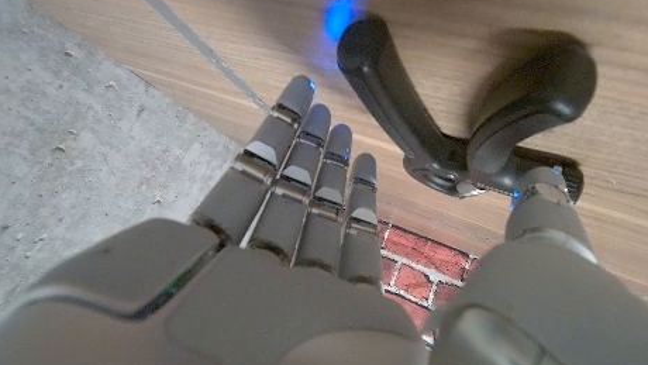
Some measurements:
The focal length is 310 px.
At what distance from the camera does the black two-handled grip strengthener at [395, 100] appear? The camera is 13.7 cm from the black two-handled grip strengthener at [395, 100].
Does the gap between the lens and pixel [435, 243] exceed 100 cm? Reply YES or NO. NO
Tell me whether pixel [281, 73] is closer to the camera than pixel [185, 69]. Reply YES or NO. YES
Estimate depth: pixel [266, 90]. Approximately 25.4 cm.
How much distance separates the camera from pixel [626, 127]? Its depth is about 11.5 cm.
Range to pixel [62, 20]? Roughly 32.4 cm from the viewpoint.
